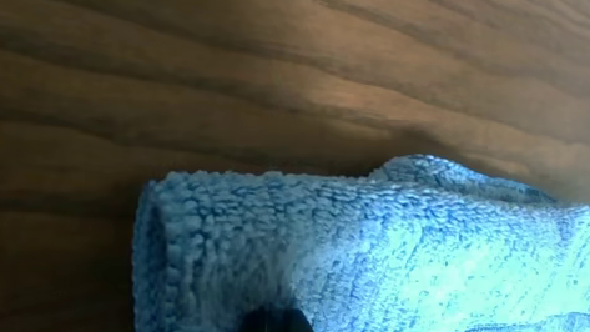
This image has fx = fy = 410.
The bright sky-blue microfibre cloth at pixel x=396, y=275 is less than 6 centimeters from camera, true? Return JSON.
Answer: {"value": false}
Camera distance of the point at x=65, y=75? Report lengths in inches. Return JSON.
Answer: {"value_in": 2.7}
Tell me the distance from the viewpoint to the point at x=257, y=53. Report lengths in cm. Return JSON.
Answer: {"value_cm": 9.4}
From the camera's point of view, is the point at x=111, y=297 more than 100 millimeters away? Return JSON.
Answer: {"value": false}
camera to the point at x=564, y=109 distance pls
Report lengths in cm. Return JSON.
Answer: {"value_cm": 22.7}
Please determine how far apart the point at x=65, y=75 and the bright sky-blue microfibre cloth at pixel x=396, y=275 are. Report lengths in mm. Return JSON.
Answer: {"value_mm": 94}
